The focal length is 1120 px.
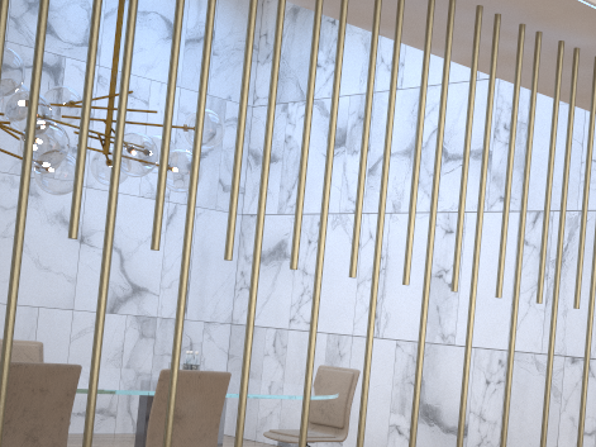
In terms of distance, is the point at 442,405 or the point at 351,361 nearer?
the point at 442,405

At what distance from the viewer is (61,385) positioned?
598 centimetres

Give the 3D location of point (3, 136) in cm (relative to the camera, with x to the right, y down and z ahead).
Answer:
(-280, -82, 1110)

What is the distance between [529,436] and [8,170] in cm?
555

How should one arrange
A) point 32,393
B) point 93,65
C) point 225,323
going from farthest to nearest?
point 225,323 > point 32,393 > point 93,65

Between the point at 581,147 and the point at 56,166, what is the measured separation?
4617 millimetres

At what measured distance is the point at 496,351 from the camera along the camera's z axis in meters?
9.91

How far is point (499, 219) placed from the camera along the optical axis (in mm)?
10094

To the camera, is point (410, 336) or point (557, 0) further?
point (410, 336)

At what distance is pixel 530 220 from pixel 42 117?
452cm

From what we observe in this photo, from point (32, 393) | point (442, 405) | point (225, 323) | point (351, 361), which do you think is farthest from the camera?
point (225, 323)

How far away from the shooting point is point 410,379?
10.7 meters

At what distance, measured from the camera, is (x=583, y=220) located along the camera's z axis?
425 cm

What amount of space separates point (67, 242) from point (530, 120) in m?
8.14

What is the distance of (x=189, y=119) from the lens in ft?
25.8

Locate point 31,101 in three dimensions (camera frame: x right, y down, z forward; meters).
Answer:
(-0.63, -0.29, 2.77)

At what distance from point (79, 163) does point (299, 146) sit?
31.4 feet

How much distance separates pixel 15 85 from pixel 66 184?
781 mm

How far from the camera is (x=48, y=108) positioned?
727cm

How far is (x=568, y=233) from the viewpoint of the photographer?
949 centimetres

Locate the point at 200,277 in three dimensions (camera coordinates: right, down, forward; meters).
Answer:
(-1.07, 0.61, 12.58)

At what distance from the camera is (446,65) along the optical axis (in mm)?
3736

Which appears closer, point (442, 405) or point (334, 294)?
point (442, 405)
